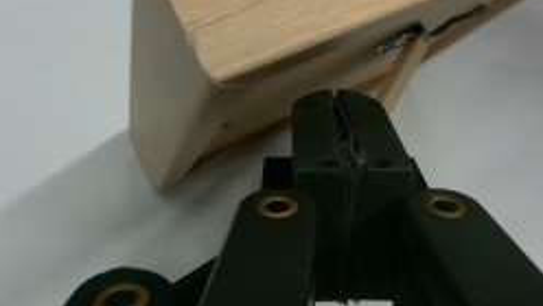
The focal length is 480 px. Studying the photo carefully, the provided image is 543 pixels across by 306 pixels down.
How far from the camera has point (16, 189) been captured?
0.563 ft

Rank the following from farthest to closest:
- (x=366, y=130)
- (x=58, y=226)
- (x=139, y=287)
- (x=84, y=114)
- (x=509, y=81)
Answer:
(x=509, y=81)
(x=84, y=114)
(x=58, y=226)
(x=366, y=130)
(x=139, y=287)

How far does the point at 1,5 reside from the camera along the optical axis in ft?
0.705

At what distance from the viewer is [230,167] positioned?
7.20 inches

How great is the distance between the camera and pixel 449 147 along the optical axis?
0.196m

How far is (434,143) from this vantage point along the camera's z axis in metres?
0.196

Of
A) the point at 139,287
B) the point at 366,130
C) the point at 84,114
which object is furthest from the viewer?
the point at 84,114

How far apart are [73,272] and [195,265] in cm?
3.9

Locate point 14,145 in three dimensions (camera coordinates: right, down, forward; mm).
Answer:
(-95, -3, 180)

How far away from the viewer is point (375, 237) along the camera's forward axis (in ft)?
0.253

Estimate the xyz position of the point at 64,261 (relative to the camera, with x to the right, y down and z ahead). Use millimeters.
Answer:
(-67, 35, 160)

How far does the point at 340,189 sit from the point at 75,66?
16.2 centimetres

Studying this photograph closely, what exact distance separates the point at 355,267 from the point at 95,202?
0.394 ft

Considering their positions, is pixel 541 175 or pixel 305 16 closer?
pixel 305 16

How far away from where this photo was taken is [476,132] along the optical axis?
0.661 ft

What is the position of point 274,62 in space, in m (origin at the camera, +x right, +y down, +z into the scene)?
(0.001, -0.013, 0.068)

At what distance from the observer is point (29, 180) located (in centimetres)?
17.4

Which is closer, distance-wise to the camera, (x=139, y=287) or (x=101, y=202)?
(x=139, y=287)

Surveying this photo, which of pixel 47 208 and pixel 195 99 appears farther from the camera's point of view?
pixel 47 208

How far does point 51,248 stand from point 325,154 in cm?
12.0

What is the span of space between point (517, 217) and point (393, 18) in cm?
13.6

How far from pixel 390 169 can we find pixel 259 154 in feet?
0.373

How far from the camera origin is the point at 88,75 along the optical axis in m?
0.199
